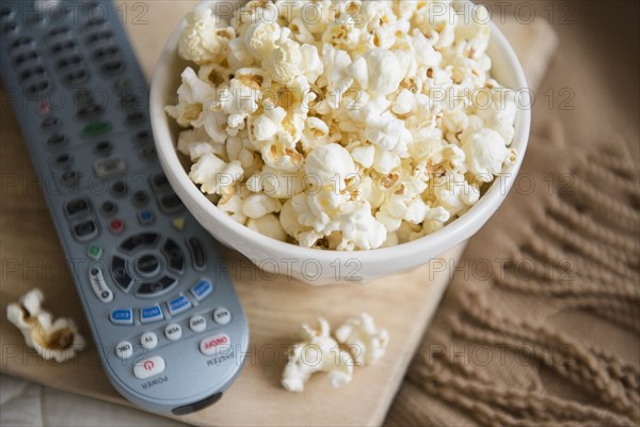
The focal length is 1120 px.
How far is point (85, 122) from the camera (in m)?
0.421
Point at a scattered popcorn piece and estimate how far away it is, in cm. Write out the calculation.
Position in the image: (45, 329)
Edge pixels: (13, 303), (75, 354)
Size in pixels = √((75 - 13)² + (354 - 303)²) = 80 px
True size ≈ 2.8 cm
Distance = focal length × true size / size in pixels = 1120 × 2.8 / 80 = 39.2 cm
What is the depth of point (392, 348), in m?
0.407
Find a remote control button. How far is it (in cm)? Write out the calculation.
Position in the image: (140, 241)
Edge pixels: (120, 248), (159, 236)
Size in pixels = √((159 - 120)² + (248 - 236)²) = 41 px
True size ≈ 1.5 cm
Distance = focal length × true size / size in pixels = 1120 × 1.5 / 41 = 41.0 cm
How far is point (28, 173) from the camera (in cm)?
42.9
